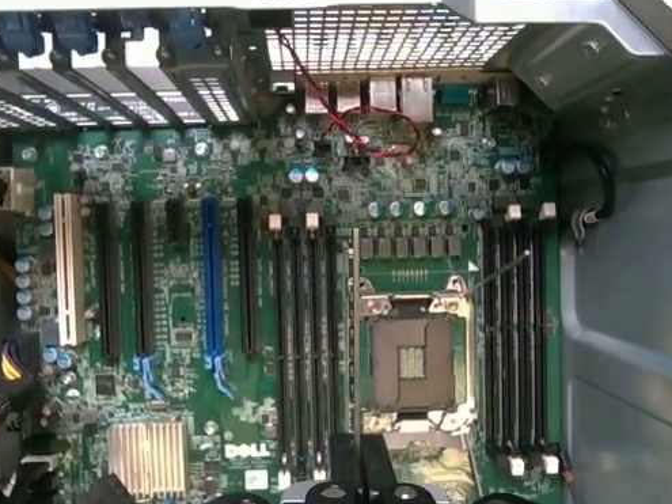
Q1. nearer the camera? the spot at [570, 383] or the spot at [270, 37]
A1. The spot at [270, 37]

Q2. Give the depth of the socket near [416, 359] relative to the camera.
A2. 12.7 inches

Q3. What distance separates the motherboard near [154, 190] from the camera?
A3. 12.3 inches

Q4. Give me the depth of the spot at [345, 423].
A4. 12.6 inches

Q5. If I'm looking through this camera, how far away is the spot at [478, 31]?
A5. 9.1 inches

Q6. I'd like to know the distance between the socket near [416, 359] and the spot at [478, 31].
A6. 7.3 inches

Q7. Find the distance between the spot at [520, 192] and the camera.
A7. 12.8 inches

